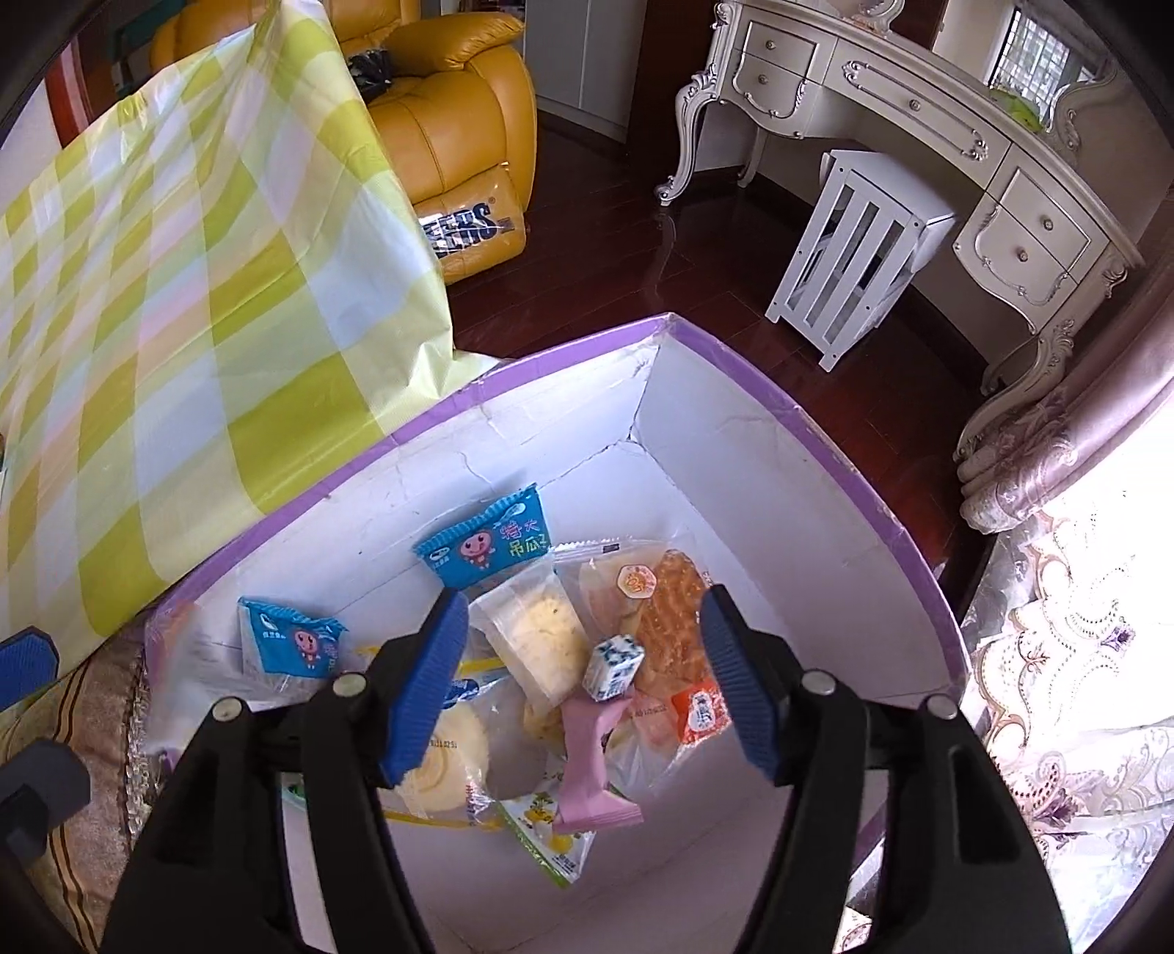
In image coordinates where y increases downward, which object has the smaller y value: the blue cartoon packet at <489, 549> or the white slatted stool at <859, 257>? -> the white slatted stool
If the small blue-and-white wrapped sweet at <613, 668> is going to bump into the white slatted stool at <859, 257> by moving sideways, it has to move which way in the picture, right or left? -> right
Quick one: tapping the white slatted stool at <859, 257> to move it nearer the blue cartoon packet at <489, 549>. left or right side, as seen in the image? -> right
